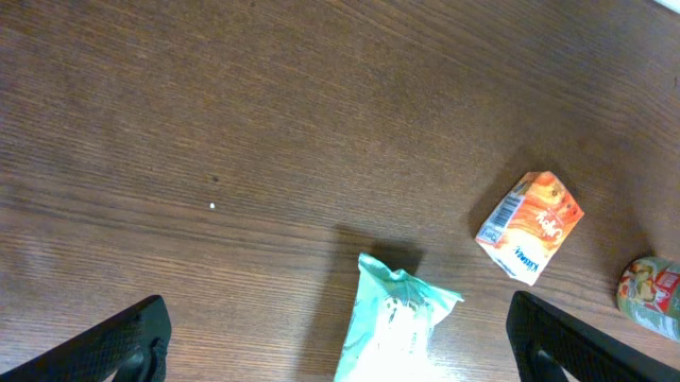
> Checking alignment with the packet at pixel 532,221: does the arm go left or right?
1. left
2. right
2
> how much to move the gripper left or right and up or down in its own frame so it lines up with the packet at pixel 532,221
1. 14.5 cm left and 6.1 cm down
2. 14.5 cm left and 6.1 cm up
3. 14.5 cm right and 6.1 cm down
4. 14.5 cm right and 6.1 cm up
3
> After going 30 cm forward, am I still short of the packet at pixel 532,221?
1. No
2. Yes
1
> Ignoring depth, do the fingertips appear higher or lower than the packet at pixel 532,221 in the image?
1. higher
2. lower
2
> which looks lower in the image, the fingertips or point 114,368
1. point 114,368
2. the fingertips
1
